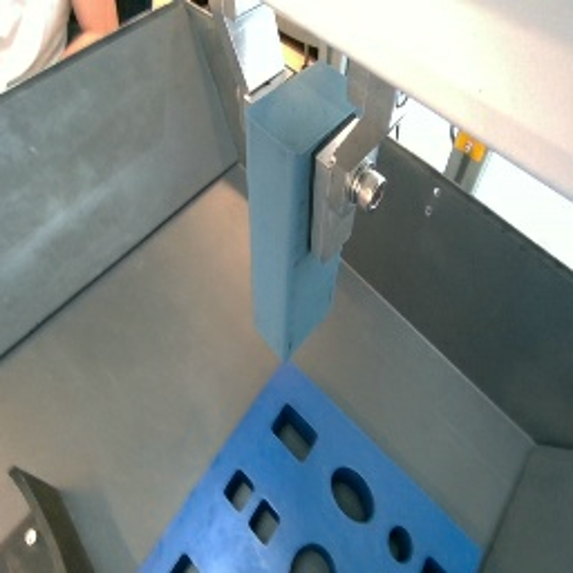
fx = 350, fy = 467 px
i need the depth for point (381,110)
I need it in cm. 9.5
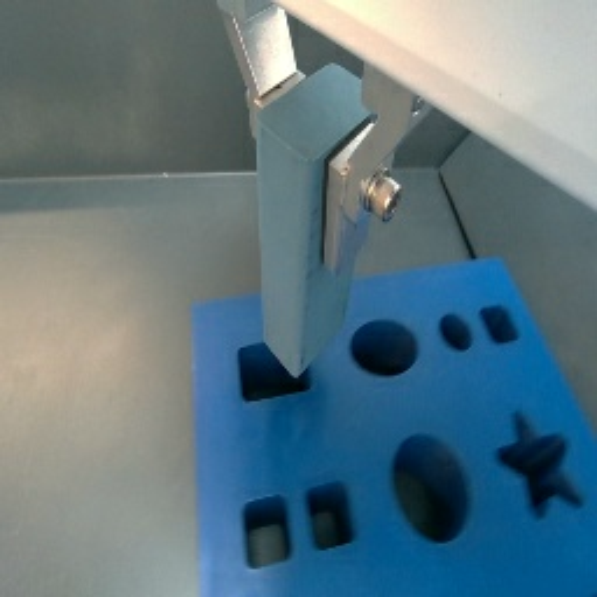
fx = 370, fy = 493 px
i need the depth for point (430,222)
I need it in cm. 36.0
